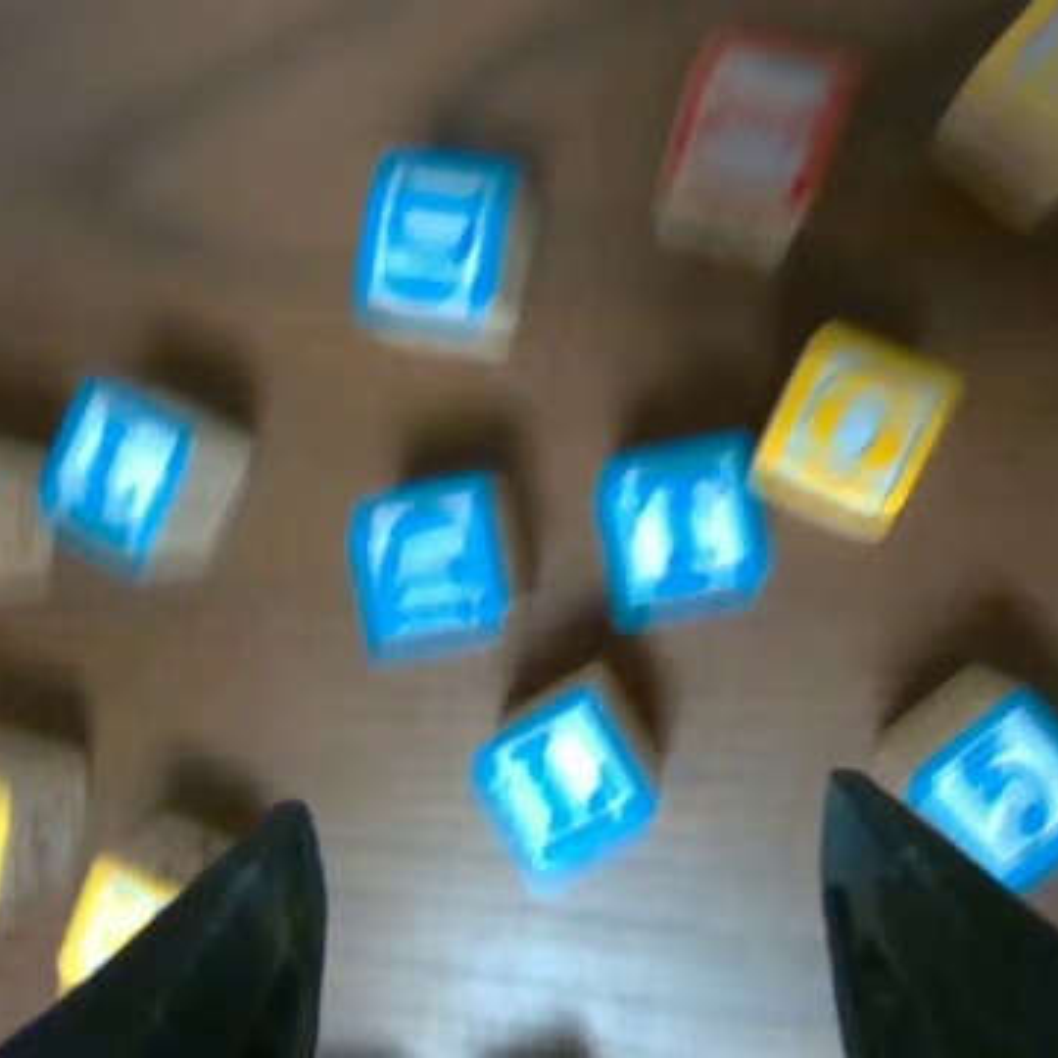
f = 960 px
> From where this photo was taken, how far away is the airplane-sided cube at pixel 983,762? Give it in millimetres.
183
> will need to grip the yellow cube at pixel 865,407, how wide is it
Give it in millimetres.
30
> Please report the distance between the lens and the yellow cube at pixel 865,407. Give it in millimetres.
185
